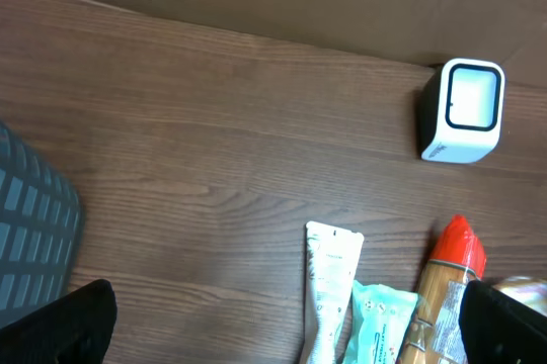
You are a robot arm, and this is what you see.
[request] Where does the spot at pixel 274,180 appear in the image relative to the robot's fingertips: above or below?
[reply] Above
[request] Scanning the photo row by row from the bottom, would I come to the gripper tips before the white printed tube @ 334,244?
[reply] Yes
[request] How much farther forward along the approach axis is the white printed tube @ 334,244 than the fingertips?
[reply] 10.5 inches
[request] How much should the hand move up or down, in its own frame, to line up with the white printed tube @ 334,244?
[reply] Down by 7.0 inches
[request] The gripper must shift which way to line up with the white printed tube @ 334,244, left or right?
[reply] Right
